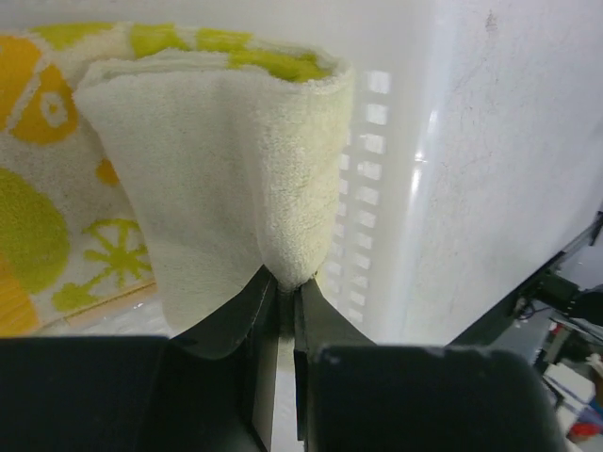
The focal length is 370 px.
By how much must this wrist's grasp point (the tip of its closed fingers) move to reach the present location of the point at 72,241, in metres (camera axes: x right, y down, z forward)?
(-0.094, -0.012, 0.011)

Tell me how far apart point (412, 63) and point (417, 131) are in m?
0.055

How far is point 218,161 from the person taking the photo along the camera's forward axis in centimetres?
13.8

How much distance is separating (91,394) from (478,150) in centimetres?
40.2

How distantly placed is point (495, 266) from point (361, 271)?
31.8 centimetres

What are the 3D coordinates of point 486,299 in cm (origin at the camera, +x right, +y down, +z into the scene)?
(29.9, 11.1, 58.8)

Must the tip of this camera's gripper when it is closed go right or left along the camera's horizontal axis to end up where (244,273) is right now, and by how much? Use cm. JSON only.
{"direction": "left", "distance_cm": 1.9}

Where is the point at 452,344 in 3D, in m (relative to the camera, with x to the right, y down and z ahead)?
(0.240, 0.179, 0.578)

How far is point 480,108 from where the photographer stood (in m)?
0.337

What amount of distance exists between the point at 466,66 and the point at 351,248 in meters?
0.174

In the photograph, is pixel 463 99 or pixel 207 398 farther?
pixel 463 99

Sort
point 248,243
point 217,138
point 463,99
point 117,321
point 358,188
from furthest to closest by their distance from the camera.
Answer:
point 463,99
point 358,188
point 117,321
point 248,243
point 217,138

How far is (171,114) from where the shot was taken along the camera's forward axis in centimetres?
13.3

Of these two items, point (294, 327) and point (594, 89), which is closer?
point (294, 327)

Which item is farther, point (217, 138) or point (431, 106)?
point (431, 106)

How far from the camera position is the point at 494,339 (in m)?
0.735

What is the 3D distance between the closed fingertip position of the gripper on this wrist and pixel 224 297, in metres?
0.040

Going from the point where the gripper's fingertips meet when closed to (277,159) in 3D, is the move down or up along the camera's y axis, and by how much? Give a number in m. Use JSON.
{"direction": "up", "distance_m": 0.038}

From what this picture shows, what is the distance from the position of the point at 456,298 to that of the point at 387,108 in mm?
339

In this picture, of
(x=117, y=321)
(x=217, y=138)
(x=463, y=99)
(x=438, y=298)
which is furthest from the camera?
(x=438, y=298)

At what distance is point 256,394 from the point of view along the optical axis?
7.0cm

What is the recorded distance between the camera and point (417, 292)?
16.66 inches

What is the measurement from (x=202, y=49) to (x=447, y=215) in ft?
1.013

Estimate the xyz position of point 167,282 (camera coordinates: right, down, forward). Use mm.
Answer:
(-64, 25, 179)

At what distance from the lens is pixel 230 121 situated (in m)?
0.126

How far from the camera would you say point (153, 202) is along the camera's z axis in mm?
157

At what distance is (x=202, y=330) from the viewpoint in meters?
0.081
